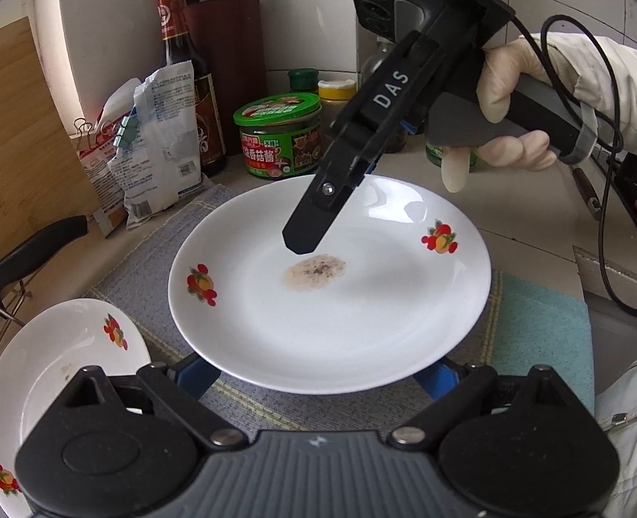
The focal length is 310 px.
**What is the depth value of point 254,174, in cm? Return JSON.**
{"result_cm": 35}

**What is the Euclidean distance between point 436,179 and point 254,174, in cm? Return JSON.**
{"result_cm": 22}

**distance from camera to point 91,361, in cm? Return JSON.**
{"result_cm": 17}

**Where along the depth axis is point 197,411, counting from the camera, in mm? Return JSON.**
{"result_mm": 67}

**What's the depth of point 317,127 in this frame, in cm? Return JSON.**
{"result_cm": 33}

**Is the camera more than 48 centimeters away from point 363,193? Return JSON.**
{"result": false}

